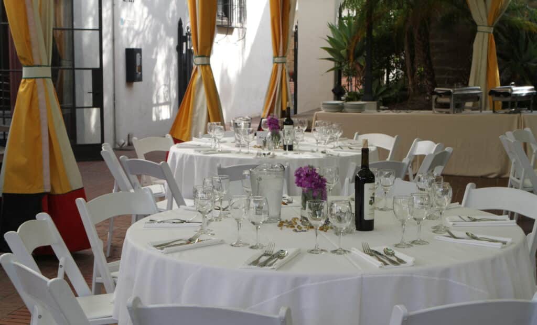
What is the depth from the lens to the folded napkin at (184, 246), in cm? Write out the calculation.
Opposite edges: (155, 248), (224, 241)
Actual size parallel to the image plane ≈ 25.4 cm
Size in pixels = √((224 − 155)² + (248 − 241)²) = 69 px
Focal length ≈ 710 px
Distance from the camera = focal length × actual size / size in pixels = 710 × 25.4 / 69 = 261.4 cm
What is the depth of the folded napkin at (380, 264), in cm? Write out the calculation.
Opposite edges: (351, 249), (414, 263)
Actual size parallel to the image plane ≈ 22.1 cm
Size in pixels = √((414 − 351)² + (263 − 249)²) = 65 px
Distance from the camera = focal length × actual size / size in pixels = 710 × 22.1 / 65 = 241.4 cm
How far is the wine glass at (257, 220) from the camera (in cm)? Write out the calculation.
Opposite edges: (257, 195), (257, 249)
Actual size parallel to the image plane ≈ 18.7 cm
Size in pixels = 249 − 195 = 54 px
Distance from the camera = focal length × actual size / size in pixels = 710 × 18.7 / 54 = 245.9 cm
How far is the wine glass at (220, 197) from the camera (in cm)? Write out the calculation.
Opposite edges: (220, 175), (220, 220)
Actual size parallel to the image plane ≈ 19.3 cm
Size in pixels = 220 − 175 = 45 px
Distance from the camera = focal length × actual size / size in pixels = 710 × 19.3 / 45 = 304.5 cm
